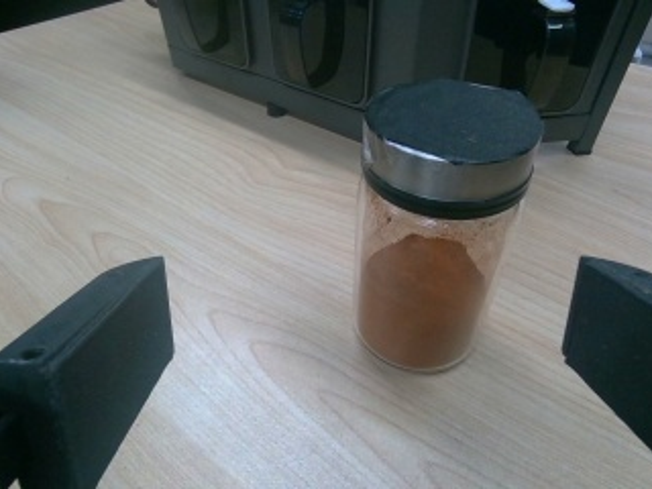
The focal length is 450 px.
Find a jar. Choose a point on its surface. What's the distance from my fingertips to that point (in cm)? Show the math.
Where the fingertips would meet: pixel (364, 271), depth ≈ 11.2 cm
Jar: pixel (451, 131), depth ≈ 13.0 cm
Ahead = object depth - fingertip depth = 13.0 - 11.2 = 1.8 cm
Right of the fingertips ≈ 2.7 cm
Down from the fingertips ≈ -4.0 cm
Straight-line distance = √(ahead² + right² + down²) = √(1.8² + 2.7² + (-4.0)²) = 5.2 cm
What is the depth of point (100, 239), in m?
0.264
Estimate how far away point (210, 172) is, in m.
0.315
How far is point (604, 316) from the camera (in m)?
0.085
